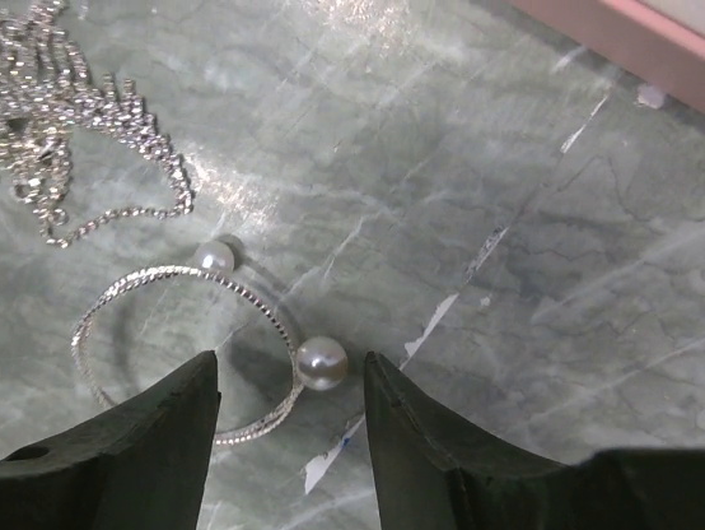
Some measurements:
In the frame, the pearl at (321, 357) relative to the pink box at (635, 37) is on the left.
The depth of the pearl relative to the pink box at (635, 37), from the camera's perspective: farther.
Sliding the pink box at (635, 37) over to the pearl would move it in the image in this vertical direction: down.
